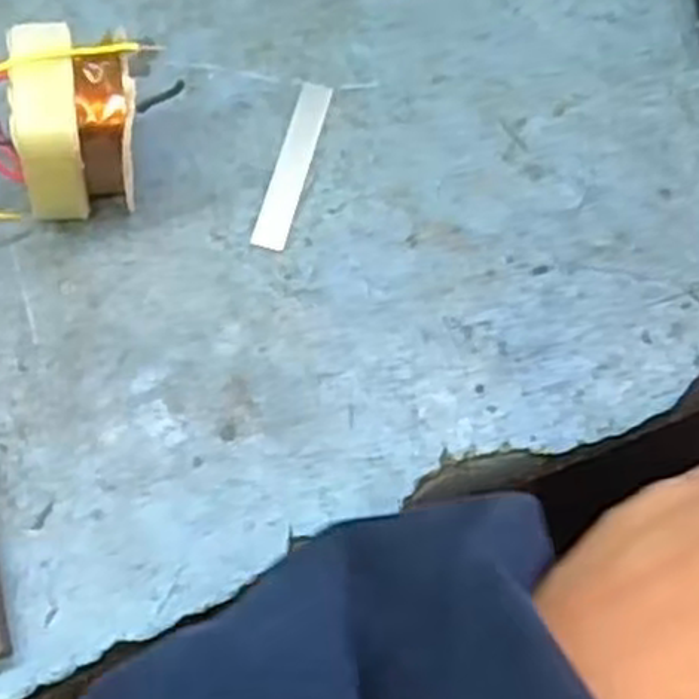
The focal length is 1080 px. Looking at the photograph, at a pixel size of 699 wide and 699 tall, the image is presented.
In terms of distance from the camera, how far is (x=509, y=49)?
393mm

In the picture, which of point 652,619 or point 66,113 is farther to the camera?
point 66,113

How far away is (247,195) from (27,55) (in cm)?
9.1

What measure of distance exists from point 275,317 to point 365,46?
11.0 centimetres

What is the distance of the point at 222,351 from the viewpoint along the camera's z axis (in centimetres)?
35.1

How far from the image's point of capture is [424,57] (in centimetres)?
39.0

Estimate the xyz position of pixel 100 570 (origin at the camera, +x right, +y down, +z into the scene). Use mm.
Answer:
(-75, 66, 328)

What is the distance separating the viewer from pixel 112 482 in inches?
13.21

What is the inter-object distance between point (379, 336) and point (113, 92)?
115mm

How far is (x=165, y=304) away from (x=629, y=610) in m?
0.179

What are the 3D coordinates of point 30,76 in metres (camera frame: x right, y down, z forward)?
(-0.094, -0.081, 0.308)

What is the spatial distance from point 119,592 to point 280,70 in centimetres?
18.9

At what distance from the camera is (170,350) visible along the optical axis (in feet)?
1.147

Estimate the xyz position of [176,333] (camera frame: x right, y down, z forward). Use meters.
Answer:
(-0.057, -0.005, 0.351)

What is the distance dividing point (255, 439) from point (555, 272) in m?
0.114

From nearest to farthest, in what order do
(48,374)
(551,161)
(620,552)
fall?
(620,552) → (48,374) → (551,161)

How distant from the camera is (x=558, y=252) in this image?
1.206 feet

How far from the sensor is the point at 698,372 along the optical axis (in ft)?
1.172

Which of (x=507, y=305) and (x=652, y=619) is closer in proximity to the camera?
(x=652, y=619)

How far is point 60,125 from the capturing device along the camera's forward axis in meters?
0.310

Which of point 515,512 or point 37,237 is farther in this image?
point 37,237

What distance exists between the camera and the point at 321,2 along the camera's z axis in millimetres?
395

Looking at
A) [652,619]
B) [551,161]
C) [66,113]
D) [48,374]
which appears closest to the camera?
[652,619]
